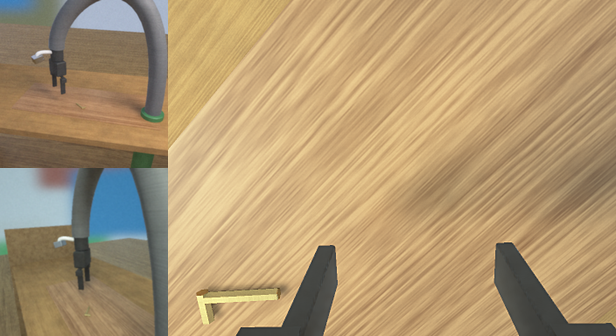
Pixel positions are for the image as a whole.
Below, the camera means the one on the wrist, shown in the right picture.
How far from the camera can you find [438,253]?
0.22 meters

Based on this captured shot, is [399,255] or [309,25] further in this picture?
[399,255]

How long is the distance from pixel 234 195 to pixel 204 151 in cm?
2.8

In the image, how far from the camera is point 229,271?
0.725 ft

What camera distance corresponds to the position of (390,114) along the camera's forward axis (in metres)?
0.20

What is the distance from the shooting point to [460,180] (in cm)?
20.5

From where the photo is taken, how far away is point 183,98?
19.6cm

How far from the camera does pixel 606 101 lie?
0.19 metres

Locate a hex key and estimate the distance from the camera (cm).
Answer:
[231, 297], 21.8 cm

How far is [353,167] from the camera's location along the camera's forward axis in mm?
203

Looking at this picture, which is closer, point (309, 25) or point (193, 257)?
point (309, 25)

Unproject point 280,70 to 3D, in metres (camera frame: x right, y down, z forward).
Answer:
(-0.057, -0.049, 0.190)

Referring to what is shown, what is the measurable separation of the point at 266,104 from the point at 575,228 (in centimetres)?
18.2

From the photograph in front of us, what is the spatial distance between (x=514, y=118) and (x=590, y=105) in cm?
4.0

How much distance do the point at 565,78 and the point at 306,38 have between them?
5.19 inches

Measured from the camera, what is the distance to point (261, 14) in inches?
7.25

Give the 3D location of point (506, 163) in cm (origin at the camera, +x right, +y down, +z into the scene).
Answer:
(6.1, -0.3, 20.2)
